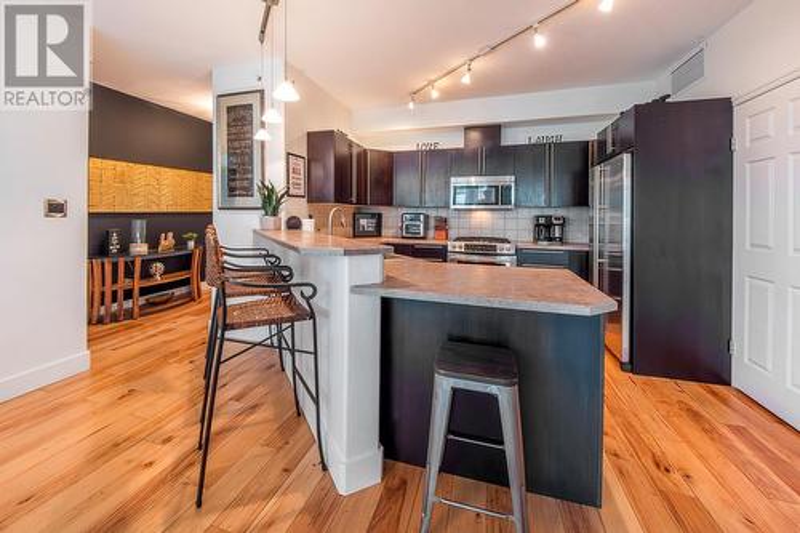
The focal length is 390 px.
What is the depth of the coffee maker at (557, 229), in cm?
473.0
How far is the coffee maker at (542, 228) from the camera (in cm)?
479.3
